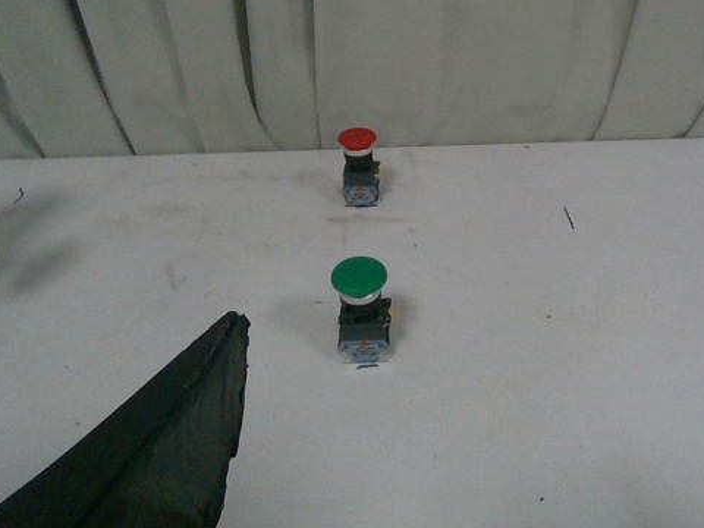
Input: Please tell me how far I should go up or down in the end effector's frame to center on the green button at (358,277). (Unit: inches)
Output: 7.3 down
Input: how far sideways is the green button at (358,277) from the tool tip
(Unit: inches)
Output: 1.9 to the left
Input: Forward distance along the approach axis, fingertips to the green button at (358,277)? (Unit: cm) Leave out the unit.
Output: 23.7
